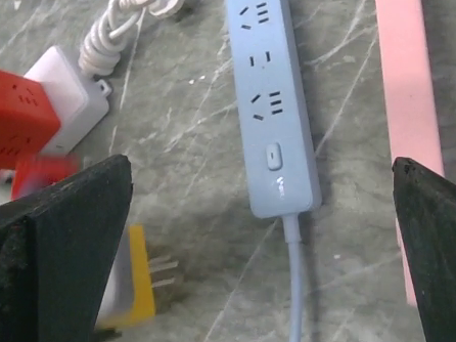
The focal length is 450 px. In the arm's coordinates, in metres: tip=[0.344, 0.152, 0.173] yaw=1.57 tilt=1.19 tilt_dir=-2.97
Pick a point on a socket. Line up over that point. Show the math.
Socket: at (273, 114)
Going straight down, the gripper lands at: (366, 202)
Error right in the picture ≈ -0.055 m
Error up in the picture ≈ 0.058 m
Picture right, in the arm's axes = (cos(yaw), sin(yaw)) = (cos(1.57), sin(1.57)) = (0.001, 1.000)
Picture up, in the arm's axes = (-sin(yaw), cos(yaw)) = (-1.000, 0.001)
Move = error right · picture right + error up · picture up = -0.055 · (0.001, 1.000) + 0.058 · (-1.000, 0.001) = (-0.058, -0.055) m
New position = tip + move = (0.344, 0.152) + (-0.058, -0.055) = (0.286, 0.097) m
Distance to move = √((-0.058)² + (-0.055)²) = 0.080 m
Lined up already (within 0.02 m)? 0.080 ≥ 0.02, so no
